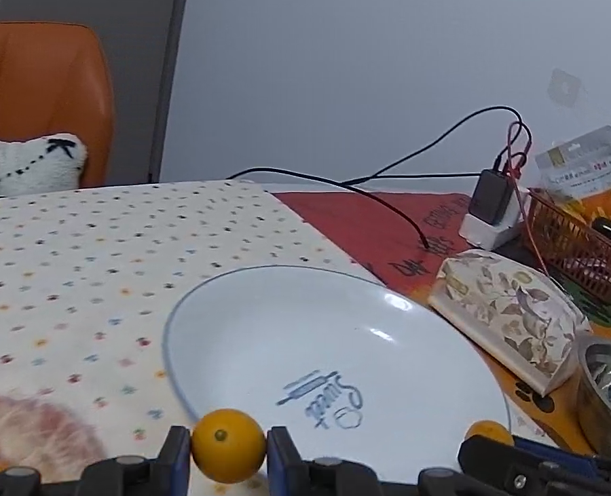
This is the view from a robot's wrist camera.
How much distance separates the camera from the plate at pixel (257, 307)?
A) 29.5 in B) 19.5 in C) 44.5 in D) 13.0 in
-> D) 13.0 in
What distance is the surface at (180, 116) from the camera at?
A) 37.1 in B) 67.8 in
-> B) 67.8 in
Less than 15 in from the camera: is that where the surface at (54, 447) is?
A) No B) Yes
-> B) Yes
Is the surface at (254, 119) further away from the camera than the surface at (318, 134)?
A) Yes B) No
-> A) Yes
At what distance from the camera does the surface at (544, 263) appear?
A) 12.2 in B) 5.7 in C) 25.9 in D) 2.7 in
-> C) 25.9 in
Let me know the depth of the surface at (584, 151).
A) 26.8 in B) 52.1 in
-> A) 26.8 in
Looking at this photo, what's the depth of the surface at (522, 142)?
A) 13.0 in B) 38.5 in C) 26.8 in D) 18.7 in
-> C) 26.8 in
